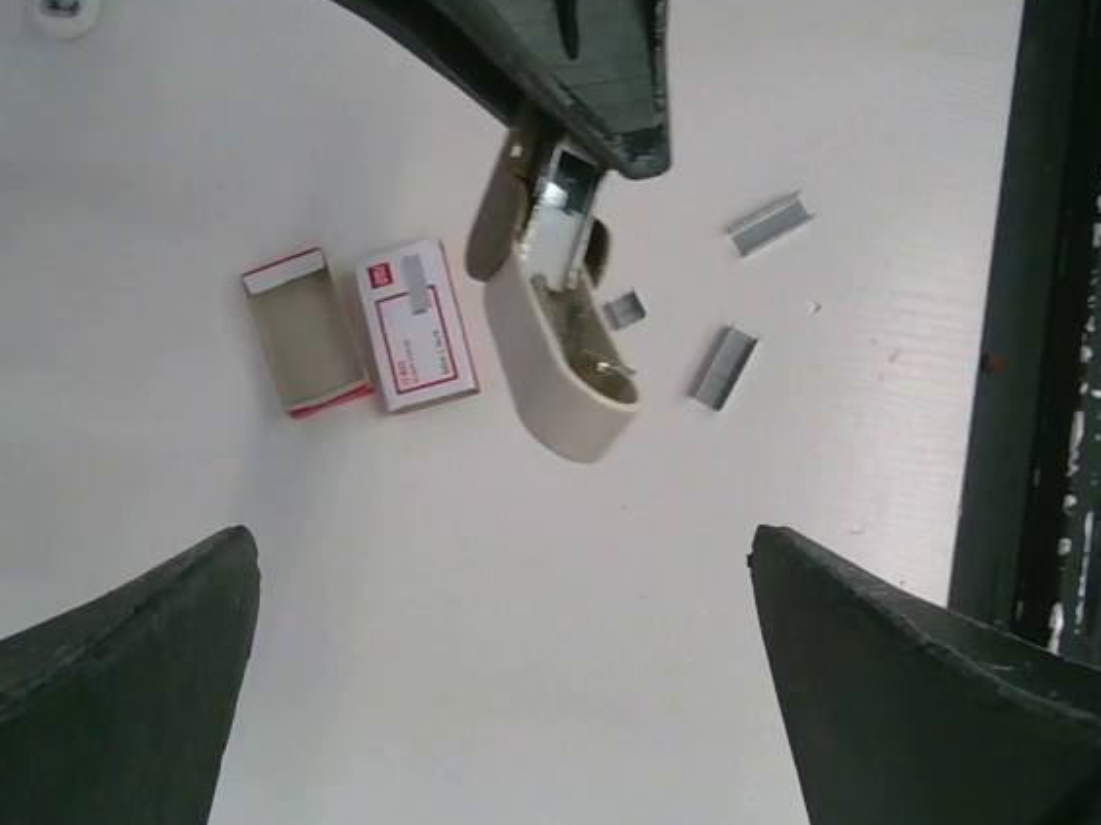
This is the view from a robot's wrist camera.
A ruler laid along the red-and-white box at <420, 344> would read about 6.9 cm.
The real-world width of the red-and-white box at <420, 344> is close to 3.9 cm.
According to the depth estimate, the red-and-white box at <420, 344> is 35.3 cm from the camera.
